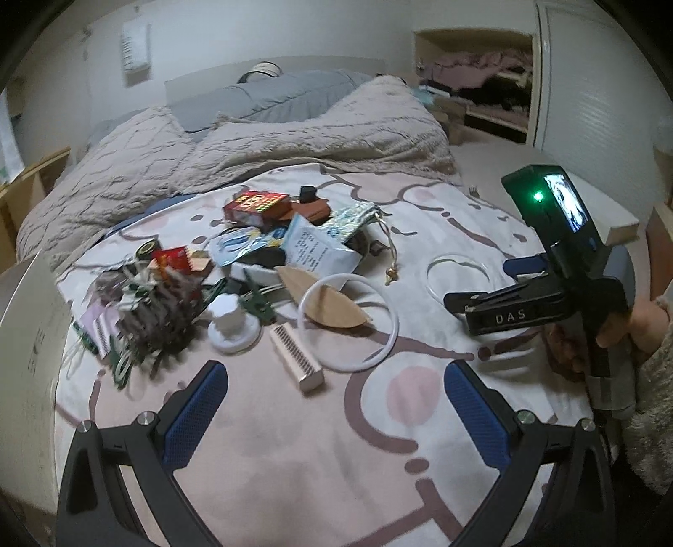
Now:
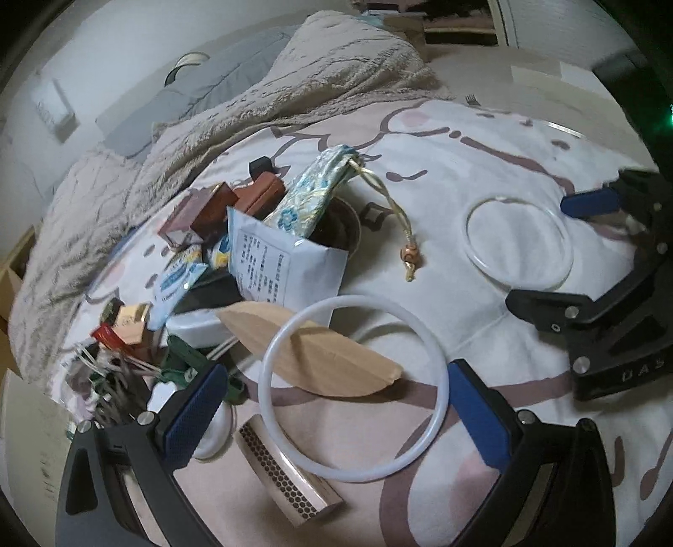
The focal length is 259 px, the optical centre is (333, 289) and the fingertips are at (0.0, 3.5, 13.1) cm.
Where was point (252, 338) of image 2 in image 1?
[296, 284]
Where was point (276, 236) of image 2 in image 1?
[326, 238]
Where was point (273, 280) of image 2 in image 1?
[316, 260]
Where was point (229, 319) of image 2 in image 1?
[285, 271]
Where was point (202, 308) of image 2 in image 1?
[258, 264]
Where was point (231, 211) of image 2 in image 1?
[297, 215]
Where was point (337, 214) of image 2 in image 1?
[357, 238]
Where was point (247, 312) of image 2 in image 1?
[298, 270]
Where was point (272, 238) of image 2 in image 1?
[323, 238]
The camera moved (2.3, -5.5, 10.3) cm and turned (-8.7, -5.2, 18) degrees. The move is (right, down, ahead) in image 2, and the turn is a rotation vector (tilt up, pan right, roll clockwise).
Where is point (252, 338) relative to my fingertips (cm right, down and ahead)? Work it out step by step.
Same point in image 1: (296, 284)
Lens distortion: small
Without the rotation = (296, 284) rotated by (8.7, 5.2, -18) degrees = (313, 253)
Disparity in y = 253 - 338 = -85 px
Pixels from centre = 253 - 289 = -36 px
Depth = (focal length × move down - pixels from centre × move ahead) / disparity = (259 × (-5.5) - (-36) × 10.3) / (-85) = (-1424.5 - (-370.8)) / (-85) = -1053.7 / (-85) = 12.4 cm
Right of the camera ≈ -4.1 cm
Down from the camera ≈ 2.5 cm
From the fingertips = (right, down, depth) - fingertips = (-4.1, 2.5, 12.4) - (0.0, 3.5, 13.1) = (-4.1, -1.0, -0.7) cm
Between the fingers? maybe
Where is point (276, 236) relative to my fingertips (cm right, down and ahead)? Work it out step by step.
Same point in image 1: (326, 238)
Lens distortion: small
Without the rotation = (326, 238) rotated by (8.7, 5.2, -18) degrees = (327, 197)
Disparity in x = 327 - 276 = 51 px
Pixels from centre = 327 - 333 = -6 px
Depth = (focal length × move right - pixels from centre × move ahead) / disparity = (259 × 2.3 - (-6) × 10.3) / 51 = (595.7 - (-61.8)) / 51 = 657.5 / 51 = 12.9 cm
Right of the camera = (x - centre x) × depth / focal length = (276 - 333) × 12.9 / 259 = -2.8 cm
Down from the camera = (y - centre y) × depth / focal length = (236 - 289) × 12.9 / 259 = -2.6 cm
From the fingertips = (right, down, depth) - fingertips = (-2.8, -2.6, 12.9) - (0.0, 3.5, 13.1) = (-2.8, -6.1, -0.2) cm
Between the fingers? no
